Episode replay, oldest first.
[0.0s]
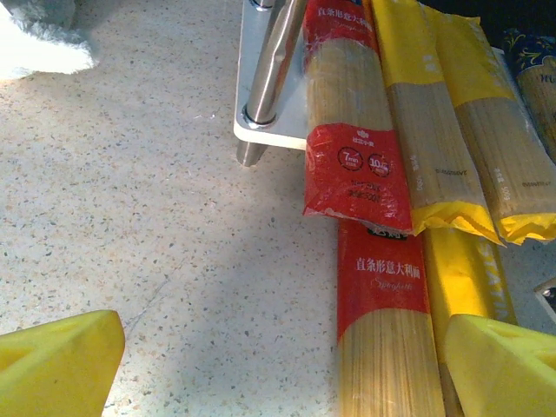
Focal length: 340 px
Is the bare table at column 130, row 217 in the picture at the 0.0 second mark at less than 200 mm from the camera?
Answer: No
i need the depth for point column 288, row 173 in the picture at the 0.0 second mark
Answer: 352 mm
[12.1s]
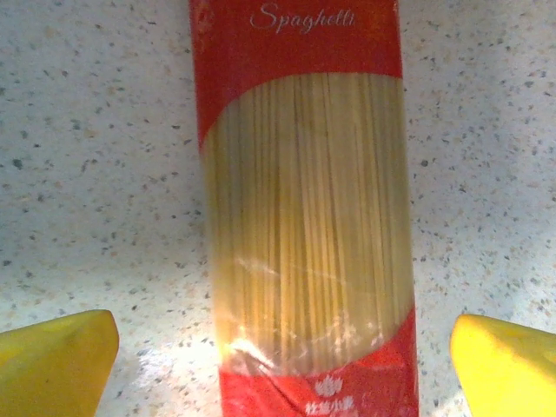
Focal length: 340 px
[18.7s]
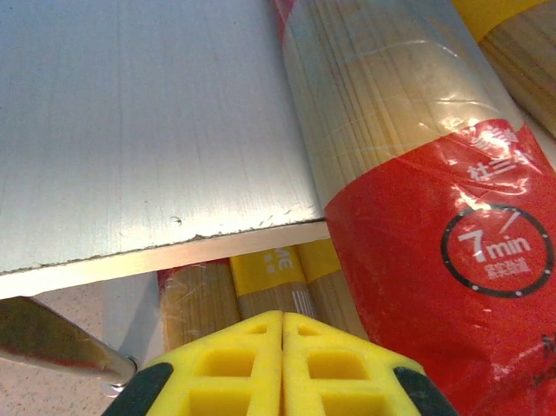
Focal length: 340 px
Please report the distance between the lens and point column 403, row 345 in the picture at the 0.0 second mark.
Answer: 270 mm
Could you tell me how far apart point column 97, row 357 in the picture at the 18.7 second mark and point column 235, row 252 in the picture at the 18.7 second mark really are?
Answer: 208 mm
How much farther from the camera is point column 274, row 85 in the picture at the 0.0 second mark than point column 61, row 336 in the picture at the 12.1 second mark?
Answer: 177 mm
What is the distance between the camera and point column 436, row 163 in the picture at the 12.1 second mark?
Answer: 163 mm
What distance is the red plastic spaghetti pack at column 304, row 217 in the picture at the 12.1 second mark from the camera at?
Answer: 127 mm
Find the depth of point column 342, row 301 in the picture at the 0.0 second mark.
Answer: 288 mm
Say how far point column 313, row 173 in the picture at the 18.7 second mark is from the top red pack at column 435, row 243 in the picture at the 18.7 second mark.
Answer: 50 mm
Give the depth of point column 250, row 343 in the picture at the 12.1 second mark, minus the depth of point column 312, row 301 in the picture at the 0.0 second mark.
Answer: -169 mm
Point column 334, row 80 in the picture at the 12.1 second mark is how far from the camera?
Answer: 124 mm
